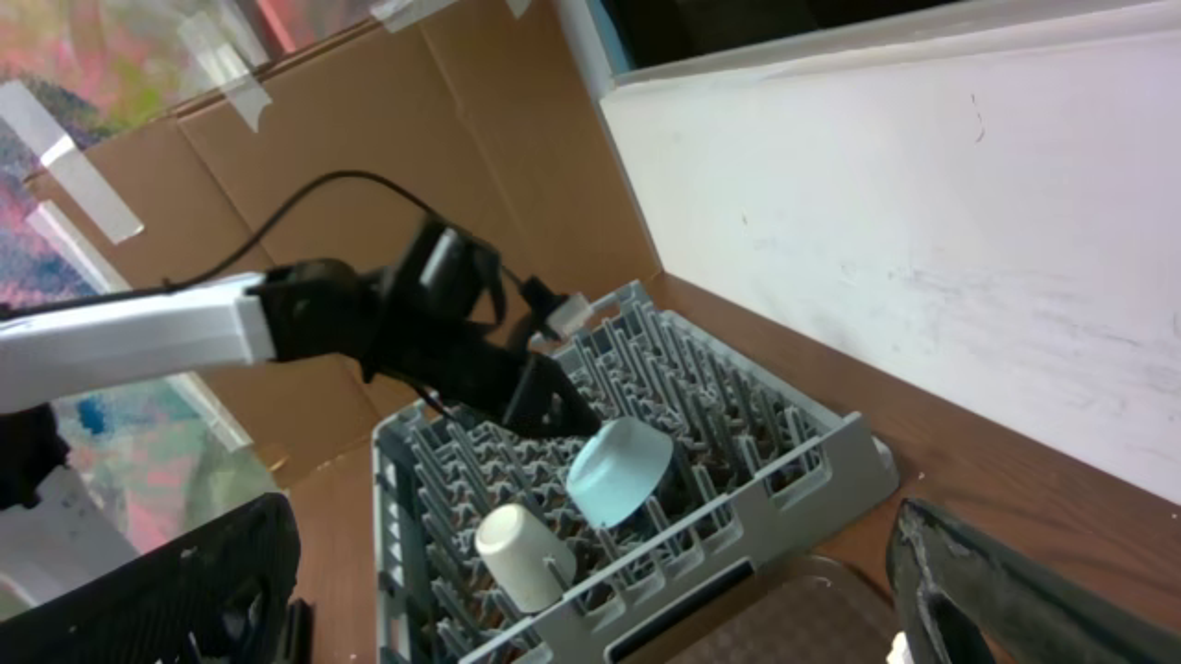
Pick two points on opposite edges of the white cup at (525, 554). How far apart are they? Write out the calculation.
Real size ≈ 6.5 cm
Endpoints: (497, 580), (551, 531)
Apparent size = √((551 − 497)² + (580 − 531)²) = 73 px
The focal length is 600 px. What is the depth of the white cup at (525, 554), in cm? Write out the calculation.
Depth = focal length × real size ÷ apparent size = 600 × 6.5 ÷ 73 = 53.4 cm
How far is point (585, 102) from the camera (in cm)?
103.5
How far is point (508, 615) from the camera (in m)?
0.598
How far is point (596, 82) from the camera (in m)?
1.025
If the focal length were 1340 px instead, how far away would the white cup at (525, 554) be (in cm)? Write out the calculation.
Depth = focal length × real size ÷ apparent size = 1340 × 6.5 ÷ 73 = 119.3 cm
